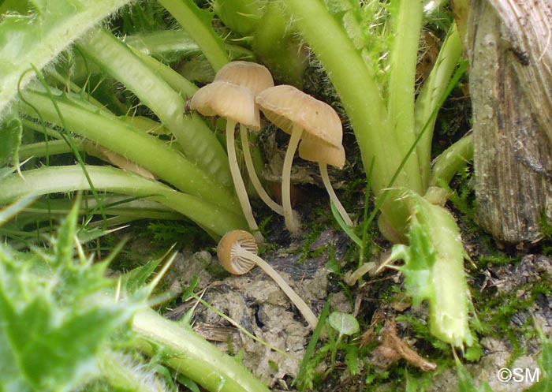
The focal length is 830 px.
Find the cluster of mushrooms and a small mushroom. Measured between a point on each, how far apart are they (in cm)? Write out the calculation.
Cluster of mushrooms: pixel (305, 136), depth ≈ 16.6 cm
Small mushroom: pixel (234, 114), depth ≈ 15.4 cm
Difference across the image ≈ 1.4 cm
Depth difference = 16.6 − 15.4 = 1.2 cm
Total distance = √(difference across the image² + depth difference²) = √(1.4² + 1.2²) = 1.8 cm
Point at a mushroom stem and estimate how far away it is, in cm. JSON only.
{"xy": [240, 181], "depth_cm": 17.4}
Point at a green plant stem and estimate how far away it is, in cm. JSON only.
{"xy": [131, 145], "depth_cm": 16.8}
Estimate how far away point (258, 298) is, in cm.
16.3
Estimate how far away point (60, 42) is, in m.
0.15
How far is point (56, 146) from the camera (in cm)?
17.4
